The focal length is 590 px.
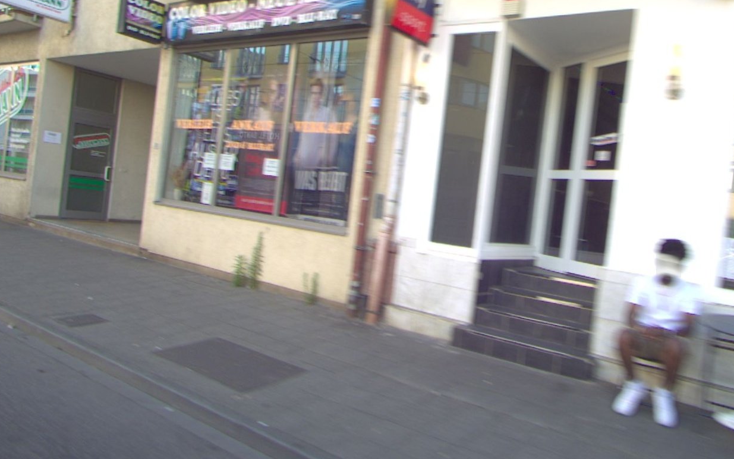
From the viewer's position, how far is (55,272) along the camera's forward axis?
8.52 meters

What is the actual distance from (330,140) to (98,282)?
343 centimetres

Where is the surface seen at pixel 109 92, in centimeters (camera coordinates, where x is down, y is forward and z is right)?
(-281, 1338, -540)

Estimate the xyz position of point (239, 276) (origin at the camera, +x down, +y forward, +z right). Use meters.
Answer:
(0.60, 8.11, -1.65)

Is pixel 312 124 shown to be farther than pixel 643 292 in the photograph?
Yes

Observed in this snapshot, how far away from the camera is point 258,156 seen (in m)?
8.73

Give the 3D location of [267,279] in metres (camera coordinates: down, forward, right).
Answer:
(0.61, 7.86, -1.26)

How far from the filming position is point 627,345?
3.93 m

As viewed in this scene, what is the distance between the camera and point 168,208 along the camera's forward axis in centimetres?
933

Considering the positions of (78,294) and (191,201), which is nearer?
(78,294)

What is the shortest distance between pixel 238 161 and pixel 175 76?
1743 mm

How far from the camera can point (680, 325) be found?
405cm

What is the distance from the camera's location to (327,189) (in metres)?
7.69

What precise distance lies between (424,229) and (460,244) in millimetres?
492

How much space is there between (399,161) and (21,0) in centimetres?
841

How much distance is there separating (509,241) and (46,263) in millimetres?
6720

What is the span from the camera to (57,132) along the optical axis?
1279cm

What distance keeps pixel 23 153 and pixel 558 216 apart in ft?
40.1

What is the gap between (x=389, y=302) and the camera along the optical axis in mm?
6406

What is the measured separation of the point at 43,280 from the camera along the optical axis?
8.07 metres

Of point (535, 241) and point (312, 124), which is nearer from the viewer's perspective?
point (535, 241)

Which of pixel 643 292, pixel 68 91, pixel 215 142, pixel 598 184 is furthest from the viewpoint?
pixel 68 91

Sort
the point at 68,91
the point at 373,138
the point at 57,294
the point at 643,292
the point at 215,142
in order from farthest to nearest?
the point at 68,91 > the point at 215,142 > the point at 57,294 > the point at 373,138 > the point at 643,292
